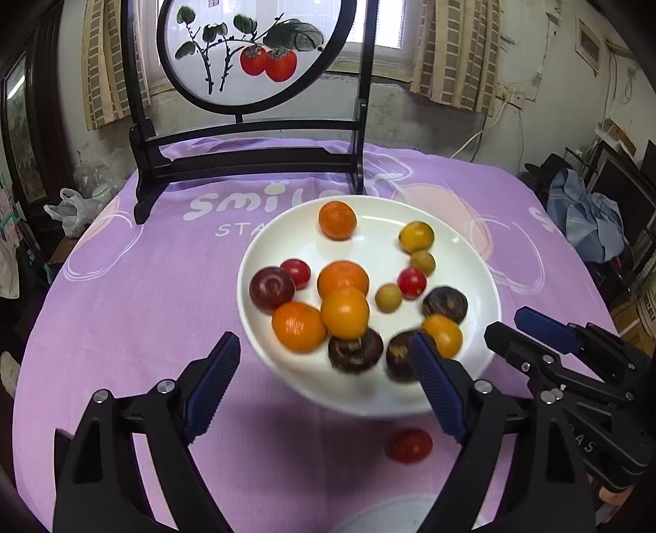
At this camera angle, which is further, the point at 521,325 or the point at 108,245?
the point at 108,245

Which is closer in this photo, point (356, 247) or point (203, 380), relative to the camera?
point (203, 380)

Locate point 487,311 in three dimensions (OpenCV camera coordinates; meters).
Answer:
(0.163, 0.041, 0.212)

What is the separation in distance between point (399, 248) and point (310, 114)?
0.80 m

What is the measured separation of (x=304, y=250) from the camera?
0.907 feet

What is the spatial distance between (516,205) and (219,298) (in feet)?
1.69

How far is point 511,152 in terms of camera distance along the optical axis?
2.836 feet

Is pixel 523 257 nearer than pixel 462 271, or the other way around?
pixel 462 271

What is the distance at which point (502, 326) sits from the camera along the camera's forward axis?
119 mm

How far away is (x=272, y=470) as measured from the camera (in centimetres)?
13.9

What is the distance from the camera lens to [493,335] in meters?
0.12

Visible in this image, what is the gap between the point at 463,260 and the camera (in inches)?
10.28

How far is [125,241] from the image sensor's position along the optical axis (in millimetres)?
282

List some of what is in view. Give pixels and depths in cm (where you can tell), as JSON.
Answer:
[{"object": "dark plum", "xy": [272, 288], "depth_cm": 19.6}, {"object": "white plate", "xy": [463, 254], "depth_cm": 26.3}, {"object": "round persimmon painting", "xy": [250, 45]}, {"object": "red tomato", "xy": [410, 446], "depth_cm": 13.6}]

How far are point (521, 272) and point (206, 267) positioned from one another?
400 mm

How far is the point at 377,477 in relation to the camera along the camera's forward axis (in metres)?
0.14

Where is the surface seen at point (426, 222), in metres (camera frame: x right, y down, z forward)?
(0.128, -0.060, 0.296)

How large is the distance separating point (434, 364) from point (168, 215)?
0.38 m
